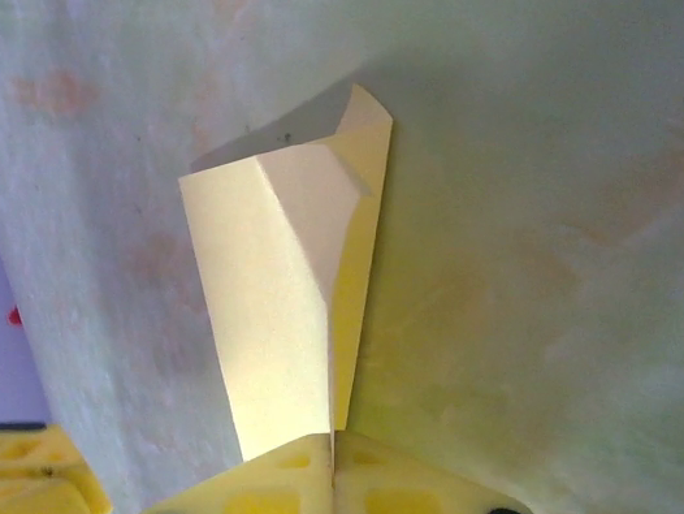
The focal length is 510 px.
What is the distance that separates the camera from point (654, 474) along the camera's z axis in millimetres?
73

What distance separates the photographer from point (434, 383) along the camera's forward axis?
10.1 centimetres

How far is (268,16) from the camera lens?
0.364ft

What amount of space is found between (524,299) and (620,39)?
0.039 metres

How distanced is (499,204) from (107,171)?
188 mm

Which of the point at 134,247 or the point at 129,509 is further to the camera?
the point at 129,509

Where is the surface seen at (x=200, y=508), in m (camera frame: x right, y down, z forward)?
(-0.019, 0.033, 0.065)

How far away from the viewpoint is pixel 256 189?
124mm

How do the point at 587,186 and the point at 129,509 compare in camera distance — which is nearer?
the point at 587,186

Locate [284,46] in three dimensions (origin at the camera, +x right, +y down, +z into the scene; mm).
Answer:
(-13, -46, 110)

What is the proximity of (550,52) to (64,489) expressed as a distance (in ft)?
0.440

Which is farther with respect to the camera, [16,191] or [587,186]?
[16,191]

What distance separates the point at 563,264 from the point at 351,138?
0.044m

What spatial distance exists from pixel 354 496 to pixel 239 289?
87 mm

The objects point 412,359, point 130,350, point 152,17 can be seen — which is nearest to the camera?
point 412,359

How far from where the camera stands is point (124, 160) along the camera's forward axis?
19.9 cm

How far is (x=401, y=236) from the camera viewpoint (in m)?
0.098

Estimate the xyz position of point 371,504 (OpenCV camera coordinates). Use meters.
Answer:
(0.004, 0.034, 0.069)

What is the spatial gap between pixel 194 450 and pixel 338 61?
0.186 metres

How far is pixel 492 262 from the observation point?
0.084 metres

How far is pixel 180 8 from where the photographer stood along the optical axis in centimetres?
13.8

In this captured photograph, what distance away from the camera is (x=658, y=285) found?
0.067 meters

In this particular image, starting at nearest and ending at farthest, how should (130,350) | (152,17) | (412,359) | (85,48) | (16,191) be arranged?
(412,359), (152,17), (85,48), (130,350), (16,191)
